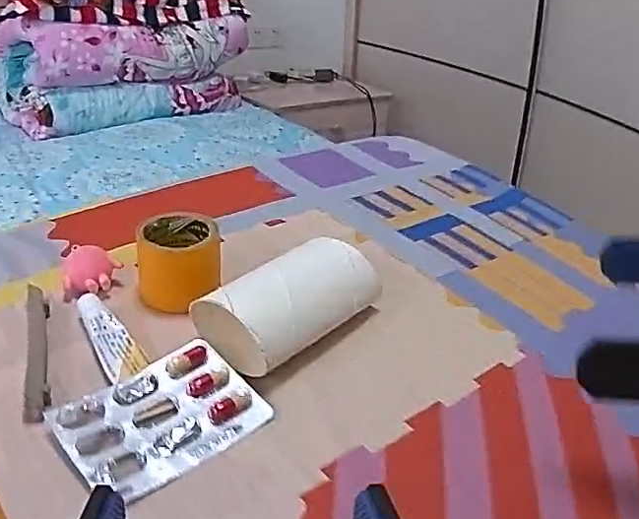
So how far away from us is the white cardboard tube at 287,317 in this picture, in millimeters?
Maybe 292 millimeters.

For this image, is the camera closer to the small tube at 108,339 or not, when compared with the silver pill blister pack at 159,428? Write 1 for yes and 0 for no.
0

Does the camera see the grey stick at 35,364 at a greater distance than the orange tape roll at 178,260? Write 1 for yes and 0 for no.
0

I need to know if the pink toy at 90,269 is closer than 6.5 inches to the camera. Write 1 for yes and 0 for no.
0

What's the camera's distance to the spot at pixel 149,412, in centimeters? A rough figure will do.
About 26 centimeters.

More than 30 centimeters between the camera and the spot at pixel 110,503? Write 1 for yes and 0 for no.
0

